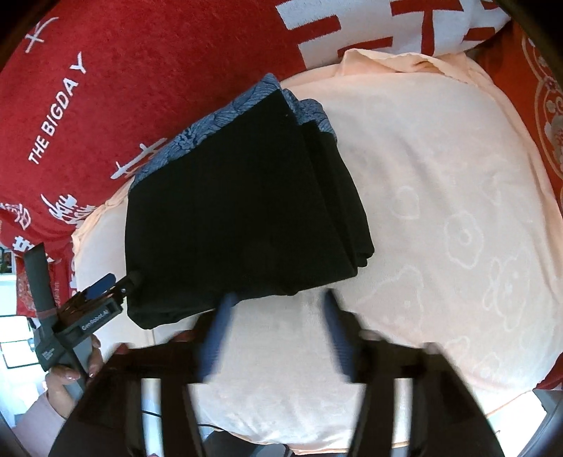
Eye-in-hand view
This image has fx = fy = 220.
<question>Is the surface at <107, 174> further away from the camera than the surface at <410, 277>?</question>
<answer>yep</answer>
<question>Judging by depth only, is the surface at <186, 252> nearer to the viewer than the surface at <164, 325>?</question>
<answer>yep</answer>
<question>please estimate depth for the surface at <186, 182>
Give it in millimeters.</question>
<answer>206 millimetres</answer>
<question>How far away from the viewer does the surface at <116, 156> sit? Give it in millimeters.</question>
<answer>263 millimetres</answer>
<question>How far do you reckon the surface at <102, 241> is from the surface at <164, 325>? Give it in millimeters.</question>
<answer>329 millimetres</answer>
<question>Where along the depth axis is the surface at <102, 241>, counting from the camera? Give it in millimeters.</question>
<answer>430 millimetres</answer>
